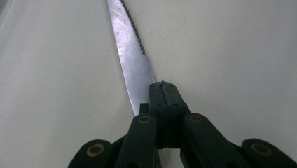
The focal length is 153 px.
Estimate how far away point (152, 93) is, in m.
0.09
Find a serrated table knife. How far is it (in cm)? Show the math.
Location: (131, 59)
Edges: (119, 58), (143, 52)
Span in pixels = √((143 − 119)² + (58 − 52)²) = 25 px
Real span ≈ 1.9 cm
Distance = focal length × real span ÷ span in pixels = 153 × 1.9 ÷ 25 = 11.6 cm
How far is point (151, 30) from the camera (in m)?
0.12
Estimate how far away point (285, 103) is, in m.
0.11
